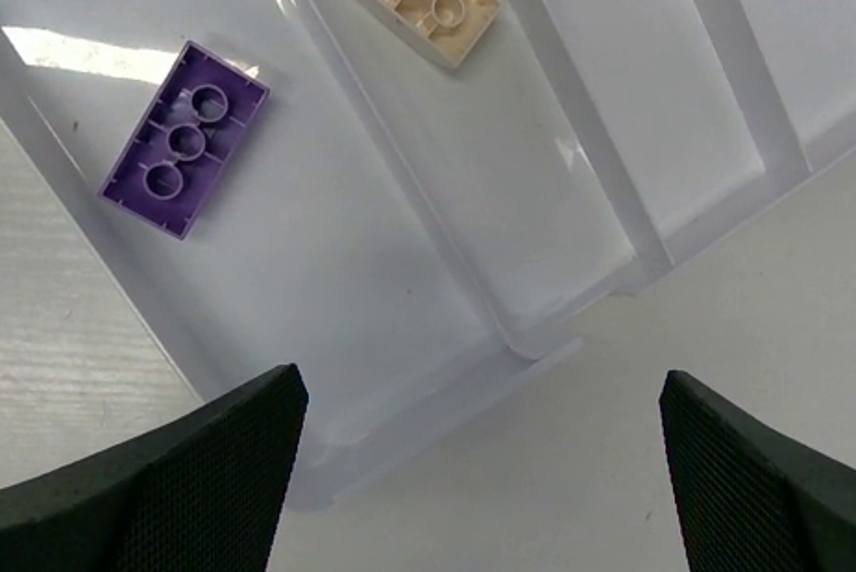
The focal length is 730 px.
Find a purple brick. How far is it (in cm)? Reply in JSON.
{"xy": [180, 150], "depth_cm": 26.1}
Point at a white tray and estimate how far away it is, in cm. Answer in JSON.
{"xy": [742, 10], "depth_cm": 31.4}
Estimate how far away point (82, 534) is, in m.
0.074
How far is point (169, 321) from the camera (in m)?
0.275
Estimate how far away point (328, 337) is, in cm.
30.5
